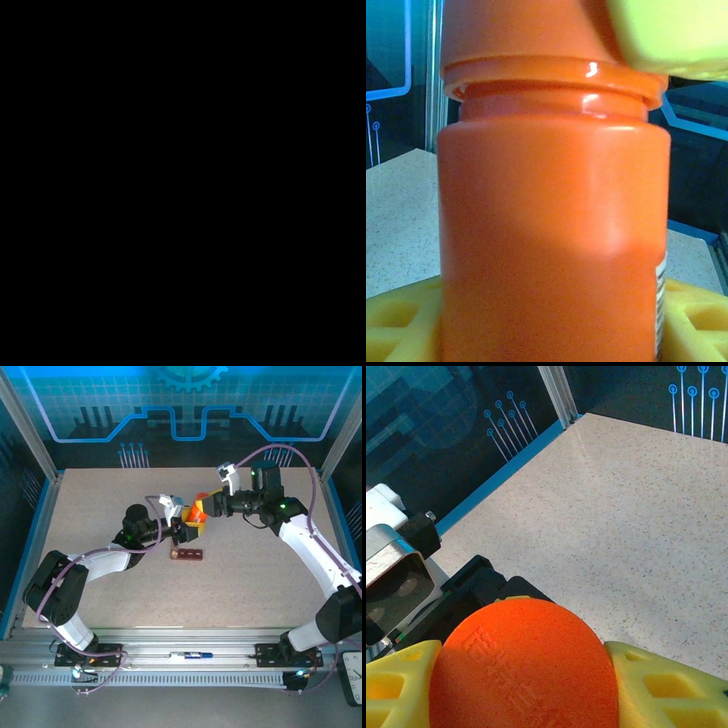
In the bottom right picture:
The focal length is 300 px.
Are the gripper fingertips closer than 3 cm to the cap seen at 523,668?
Yes.

